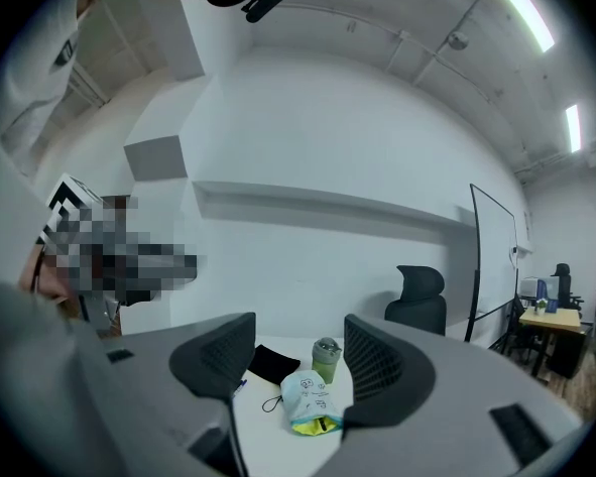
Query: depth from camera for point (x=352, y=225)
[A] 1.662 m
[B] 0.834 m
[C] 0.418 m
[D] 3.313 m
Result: B
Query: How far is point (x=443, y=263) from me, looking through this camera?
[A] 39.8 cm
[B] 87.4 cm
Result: B
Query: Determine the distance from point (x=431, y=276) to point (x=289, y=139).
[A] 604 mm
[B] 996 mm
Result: B
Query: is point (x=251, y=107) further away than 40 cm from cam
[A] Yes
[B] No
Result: A
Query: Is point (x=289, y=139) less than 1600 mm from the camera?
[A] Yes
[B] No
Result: A
